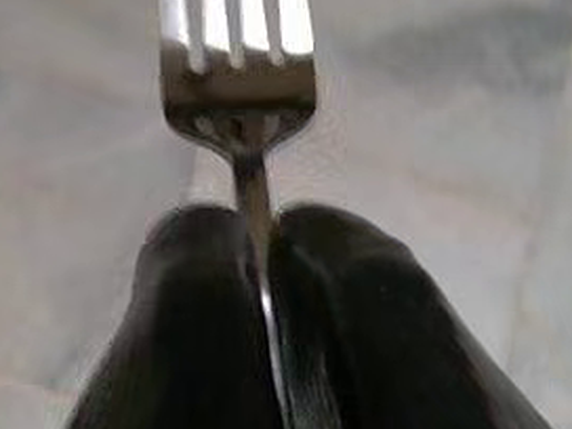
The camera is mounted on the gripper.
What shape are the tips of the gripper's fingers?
The fingertips are rounded.
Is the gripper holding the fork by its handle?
Yes, by the handle
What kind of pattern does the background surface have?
Faint, blurry marbling
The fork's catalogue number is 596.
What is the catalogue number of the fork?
596
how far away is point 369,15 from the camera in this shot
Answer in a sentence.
It's roughly 77.2 centimeters from the lens.
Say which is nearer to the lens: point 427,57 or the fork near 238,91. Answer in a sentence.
That's the fork near 238,91.
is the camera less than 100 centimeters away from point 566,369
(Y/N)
Y
